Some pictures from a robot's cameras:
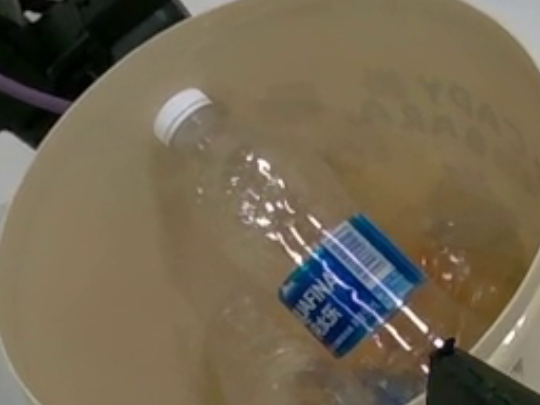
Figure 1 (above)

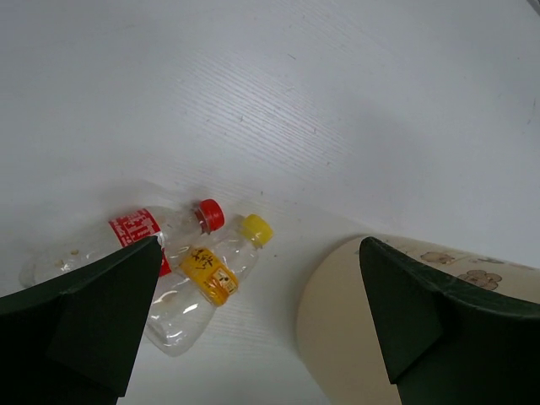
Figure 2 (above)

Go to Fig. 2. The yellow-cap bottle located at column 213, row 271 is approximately 5.3cm in width.
